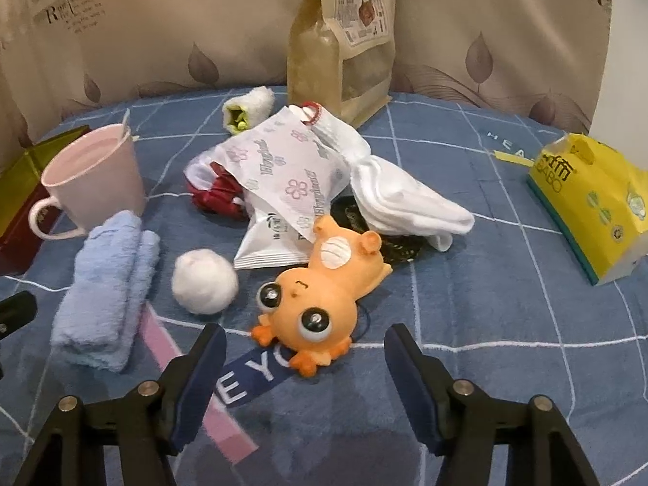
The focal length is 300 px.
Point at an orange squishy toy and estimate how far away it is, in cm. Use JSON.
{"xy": [321, 295], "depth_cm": 14.7}
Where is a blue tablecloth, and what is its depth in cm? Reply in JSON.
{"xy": [500, 358], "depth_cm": 15.3}
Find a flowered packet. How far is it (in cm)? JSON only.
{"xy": [291, 183], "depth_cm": 18.8}
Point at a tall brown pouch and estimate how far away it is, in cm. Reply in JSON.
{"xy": [340, 19], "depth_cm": 23.8}
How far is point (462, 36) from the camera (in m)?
0.327
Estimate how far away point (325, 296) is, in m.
0.147
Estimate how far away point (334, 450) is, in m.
0.129
